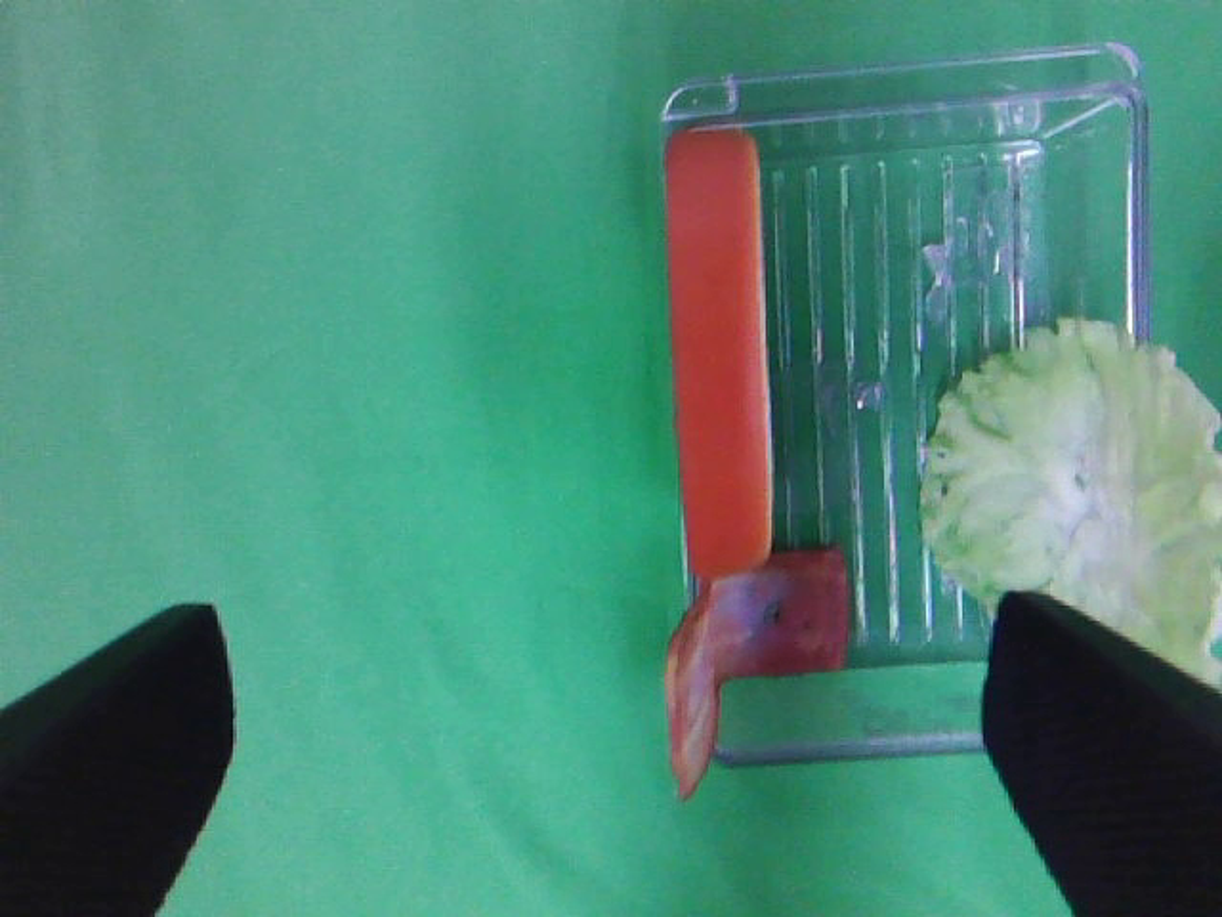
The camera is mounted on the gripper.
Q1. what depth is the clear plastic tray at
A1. 309 mm

